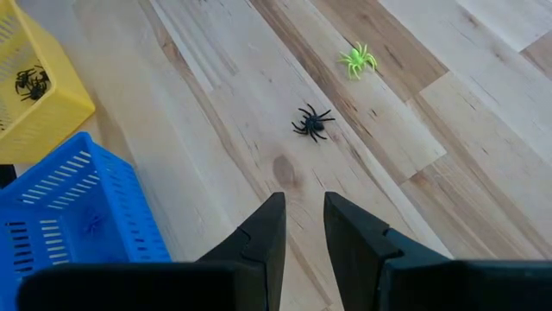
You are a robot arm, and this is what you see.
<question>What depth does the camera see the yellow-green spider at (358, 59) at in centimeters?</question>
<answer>23.6</answer>
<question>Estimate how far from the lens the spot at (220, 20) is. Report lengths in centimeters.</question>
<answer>28.6</answer>
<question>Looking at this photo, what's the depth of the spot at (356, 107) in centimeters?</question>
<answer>23.0</answer>
